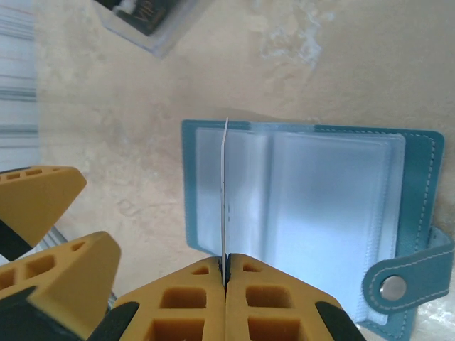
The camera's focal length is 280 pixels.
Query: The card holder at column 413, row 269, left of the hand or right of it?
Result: Right, judging by the image.
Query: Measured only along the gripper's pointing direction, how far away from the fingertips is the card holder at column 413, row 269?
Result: I'd say 0.3 in.
